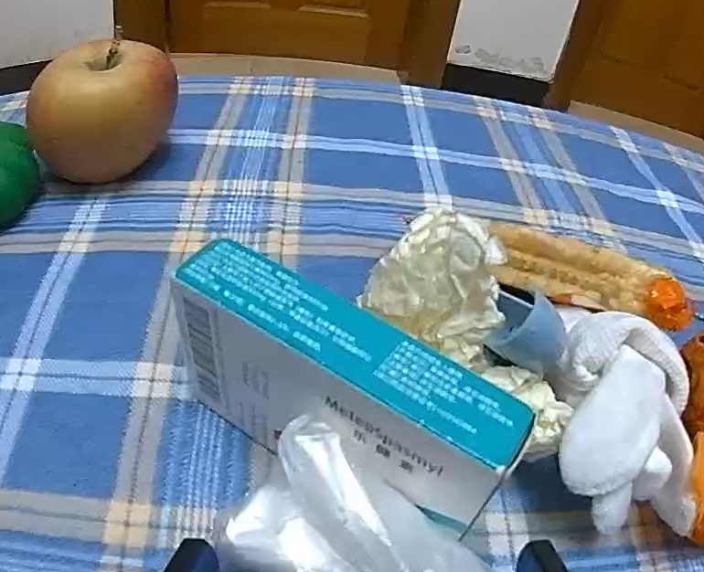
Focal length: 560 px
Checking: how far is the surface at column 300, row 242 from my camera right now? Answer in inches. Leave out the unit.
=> 8.6
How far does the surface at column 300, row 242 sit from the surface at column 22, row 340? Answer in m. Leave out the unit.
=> 0.110
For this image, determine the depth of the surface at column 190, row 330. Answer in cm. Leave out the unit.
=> 13.7
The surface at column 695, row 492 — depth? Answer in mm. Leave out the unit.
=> 119
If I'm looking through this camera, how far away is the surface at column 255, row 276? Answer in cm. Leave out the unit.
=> 13.0
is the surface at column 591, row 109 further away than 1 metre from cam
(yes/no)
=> yes
